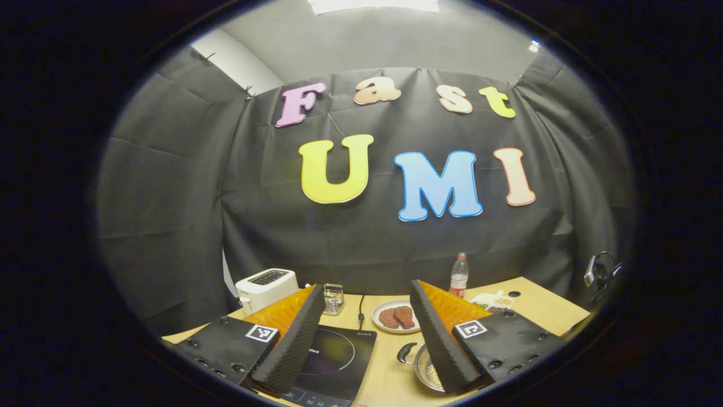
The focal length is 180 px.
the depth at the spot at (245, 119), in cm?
88.4
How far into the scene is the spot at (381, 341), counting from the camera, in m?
0.378
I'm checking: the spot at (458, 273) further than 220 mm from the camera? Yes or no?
yes
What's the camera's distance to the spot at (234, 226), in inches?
31.1
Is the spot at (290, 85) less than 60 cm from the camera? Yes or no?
no
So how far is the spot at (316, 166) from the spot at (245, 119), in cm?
73.8
